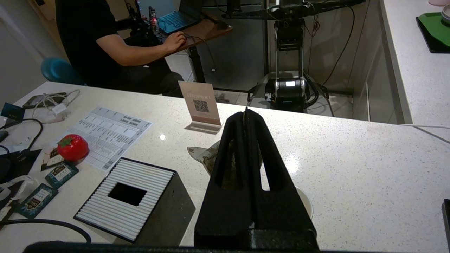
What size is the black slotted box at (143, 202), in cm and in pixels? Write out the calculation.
Real span ≈ 19.7 cm
Edges: (99, 184), (189, 222)
Apparent span = √((189 − 99)² + (222 − 184)²) = 98 px
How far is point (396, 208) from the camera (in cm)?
44.7
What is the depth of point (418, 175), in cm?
48.7
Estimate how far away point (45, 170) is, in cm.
70.0
